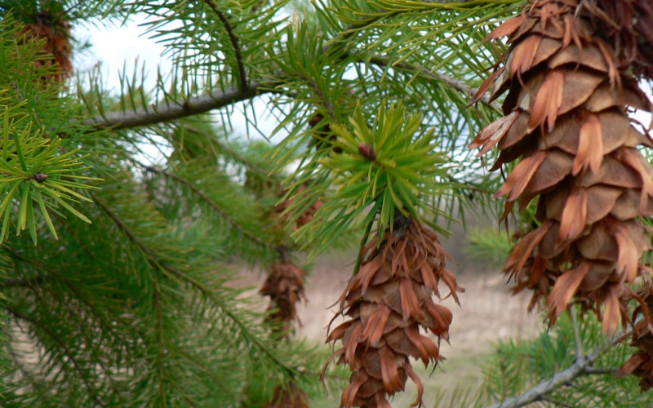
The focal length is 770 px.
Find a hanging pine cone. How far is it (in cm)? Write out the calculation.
Position in the image: (284, 293)
Endpoints: (282, 334), (286, 259)
Size in pixels = sqrt((286 - 282)**2 + (334 - 259)**2) = 75 px
Real size ~ 7.1 cm
Distance from the camera = focal length * real size / size in pixels = 770 * 7.1 / 75 = 72.9 cm
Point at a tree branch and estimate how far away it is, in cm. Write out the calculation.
Position in the image: (175, 108)
Endpoints: (82, 123), (270, 89)
Size in pixels = sqrt((270 - 82)**2 + (123 - 89)**2) = 191 px
Real size ~ 11.8 cm
Distance from the camera = focal length * real size / size in pixels = 770 * 11.8 / 191 = 47.6 cm
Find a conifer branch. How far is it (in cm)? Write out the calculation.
Position in the image: (193, 285)
Endpoints: (91, 195), (299, 373)
Size in pixels = sqrt((299 - 91)**2 + (373 - 195)**2) = 274 px
Real size ~ 20.2 cm
Distance from the camera = focal length * real size / size in pixels = 770 * 20.2 / 274 = 56.8 cm
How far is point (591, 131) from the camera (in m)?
0.317
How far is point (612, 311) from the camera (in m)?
0.313
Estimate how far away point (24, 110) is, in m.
0.413
